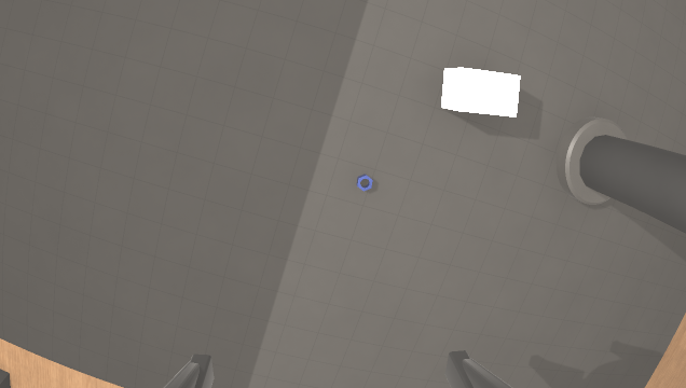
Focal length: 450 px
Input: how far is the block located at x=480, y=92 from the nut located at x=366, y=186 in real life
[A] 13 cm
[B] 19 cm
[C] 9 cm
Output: A
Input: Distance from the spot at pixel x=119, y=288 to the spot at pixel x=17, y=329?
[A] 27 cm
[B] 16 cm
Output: B
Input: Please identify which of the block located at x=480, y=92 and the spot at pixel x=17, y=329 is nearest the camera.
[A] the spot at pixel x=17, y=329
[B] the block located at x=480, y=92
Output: B
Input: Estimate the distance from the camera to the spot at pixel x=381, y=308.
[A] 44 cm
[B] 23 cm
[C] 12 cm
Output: A
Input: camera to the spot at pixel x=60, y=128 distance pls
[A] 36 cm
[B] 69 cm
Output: A
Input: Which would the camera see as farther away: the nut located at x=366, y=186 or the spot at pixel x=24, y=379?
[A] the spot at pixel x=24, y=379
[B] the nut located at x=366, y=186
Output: A
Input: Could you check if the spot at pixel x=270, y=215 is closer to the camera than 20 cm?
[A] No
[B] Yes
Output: A
